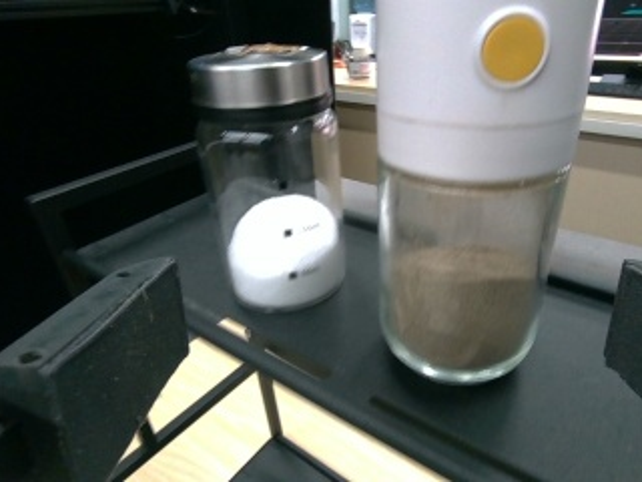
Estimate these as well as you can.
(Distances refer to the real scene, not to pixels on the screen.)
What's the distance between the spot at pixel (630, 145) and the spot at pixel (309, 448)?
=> 1315 millimetres
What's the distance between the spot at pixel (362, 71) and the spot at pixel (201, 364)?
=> 1544 millimetres
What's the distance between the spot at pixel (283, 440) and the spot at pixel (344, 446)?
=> 67 millimetres
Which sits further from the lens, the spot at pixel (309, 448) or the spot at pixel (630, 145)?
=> the spot at pixel (630, 145)
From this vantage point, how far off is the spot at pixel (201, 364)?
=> 614 millimetres
